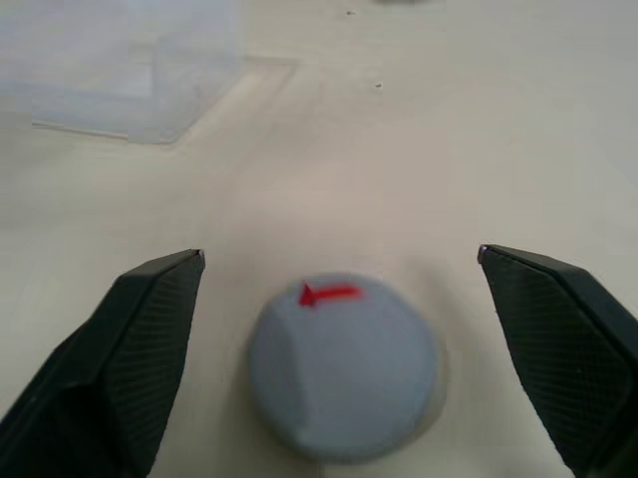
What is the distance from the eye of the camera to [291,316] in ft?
0.365

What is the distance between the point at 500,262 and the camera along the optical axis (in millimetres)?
92

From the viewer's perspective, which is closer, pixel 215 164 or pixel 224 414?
pixel 224 414

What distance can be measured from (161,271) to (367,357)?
0.055m

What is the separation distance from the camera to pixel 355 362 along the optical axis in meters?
0.099

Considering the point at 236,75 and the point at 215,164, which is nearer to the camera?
the point at 215,164

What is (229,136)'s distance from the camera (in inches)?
8.70

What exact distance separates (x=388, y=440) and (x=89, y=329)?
6.7 centimetres

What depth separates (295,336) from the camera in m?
0.106

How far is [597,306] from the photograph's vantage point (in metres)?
0.065

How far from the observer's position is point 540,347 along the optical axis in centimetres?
7.6

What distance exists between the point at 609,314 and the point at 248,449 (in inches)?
3.25

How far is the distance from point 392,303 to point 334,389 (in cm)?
3.2

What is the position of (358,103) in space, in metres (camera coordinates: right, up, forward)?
(0.028, 0.085, 0.248)

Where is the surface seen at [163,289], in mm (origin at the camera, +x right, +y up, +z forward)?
(-29, -10, 75)

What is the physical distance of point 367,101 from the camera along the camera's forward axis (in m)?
0.250

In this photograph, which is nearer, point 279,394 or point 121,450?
point 121,450

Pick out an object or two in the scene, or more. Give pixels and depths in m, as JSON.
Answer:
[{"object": "lid", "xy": [344, 365], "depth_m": 0.099}]
